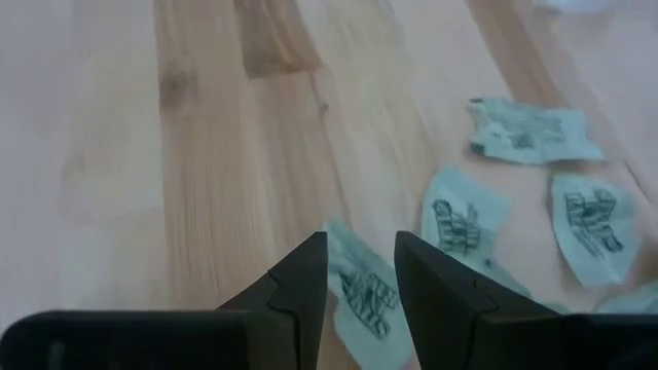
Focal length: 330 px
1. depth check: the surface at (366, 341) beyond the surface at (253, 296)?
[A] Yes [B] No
[A]
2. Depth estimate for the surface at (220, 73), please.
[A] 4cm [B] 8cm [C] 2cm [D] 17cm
[D]
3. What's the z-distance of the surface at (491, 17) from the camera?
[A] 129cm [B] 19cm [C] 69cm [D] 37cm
[B]
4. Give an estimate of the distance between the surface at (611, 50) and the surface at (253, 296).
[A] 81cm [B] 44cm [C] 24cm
[C]
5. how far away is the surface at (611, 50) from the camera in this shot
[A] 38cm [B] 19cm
[B]
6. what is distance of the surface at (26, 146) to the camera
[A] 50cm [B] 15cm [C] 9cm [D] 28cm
[B]
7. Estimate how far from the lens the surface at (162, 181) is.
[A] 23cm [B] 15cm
[B]
